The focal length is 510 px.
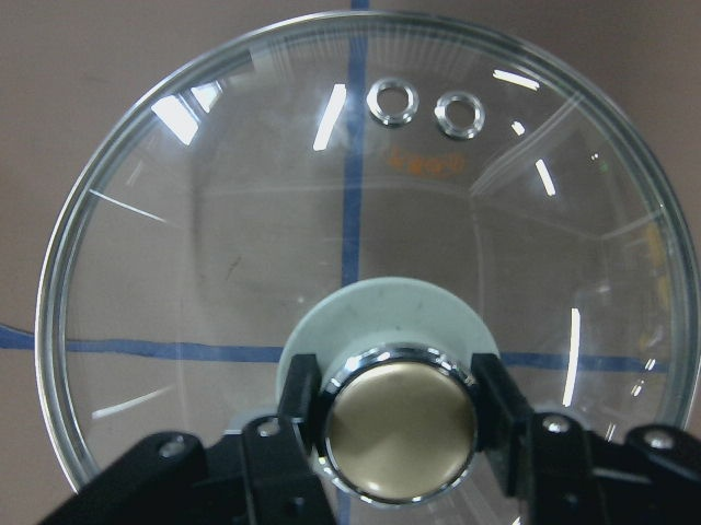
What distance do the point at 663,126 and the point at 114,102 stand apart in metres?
0.309

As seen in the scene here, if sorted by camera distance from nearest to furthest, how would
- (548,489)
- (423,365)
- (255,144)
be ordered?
(548,489) < (423,365) < (255,144)

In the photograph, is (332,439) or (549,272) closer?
(332,439)

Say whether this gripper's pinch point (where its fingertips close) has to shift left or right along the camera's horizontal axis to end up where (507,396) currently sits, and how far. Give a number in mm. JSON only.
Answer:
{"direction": "right", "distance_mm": 25}

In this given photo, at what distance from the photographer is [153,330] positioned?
0.307m

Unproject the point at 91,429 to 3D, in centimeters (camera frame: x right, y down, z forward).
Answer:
(-16.7, 10.5, 31.8)

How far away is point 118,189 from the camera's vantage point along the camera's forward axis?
29.2 centimetres

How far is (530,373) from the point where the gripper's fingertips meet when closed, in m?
0.186

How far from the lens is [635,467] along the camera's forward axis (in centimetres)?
9.7

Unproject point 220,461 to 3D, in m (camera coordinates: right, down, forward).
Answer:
(-0.029, 0.041, 0.106)

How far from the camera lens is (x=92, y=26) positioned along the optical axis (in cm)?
27.6

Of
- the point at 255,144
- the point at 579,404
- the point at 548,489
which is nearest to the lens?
the point at 548,489

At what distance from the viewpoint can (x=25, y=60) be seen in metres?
0.279

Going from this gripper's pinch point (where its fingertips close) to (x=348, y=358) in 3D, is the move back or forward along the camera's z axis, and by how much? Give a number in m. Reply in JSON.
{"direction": "back", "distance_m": 0.025}

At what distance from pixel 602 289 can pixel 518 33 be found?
0.157 meters

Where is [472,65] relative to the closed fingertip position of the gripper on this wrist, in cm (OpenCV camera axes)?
(3.1, -11.2, 3.3)

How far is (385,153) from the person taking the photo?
0.288 meters

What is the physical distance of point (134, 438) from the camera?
0.320 meters

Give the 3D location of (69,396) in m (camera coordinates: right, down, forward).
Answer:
(-0.106, 0.050, 0.187)

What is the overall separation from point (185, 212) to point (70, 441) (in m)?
0.144

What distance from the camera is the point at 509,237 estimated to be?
301 millimetres

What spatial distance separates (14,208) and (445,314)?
0.269m

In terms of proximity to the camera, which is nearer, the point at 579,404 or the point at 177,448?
the point at 177,448

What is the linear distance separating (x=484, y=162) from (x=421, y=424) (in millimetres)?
190

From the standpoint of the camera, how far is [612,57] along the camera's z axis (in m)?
0.285

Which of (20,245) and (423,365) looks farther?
(20,245)

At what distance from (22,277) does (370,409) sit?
267 millimetres
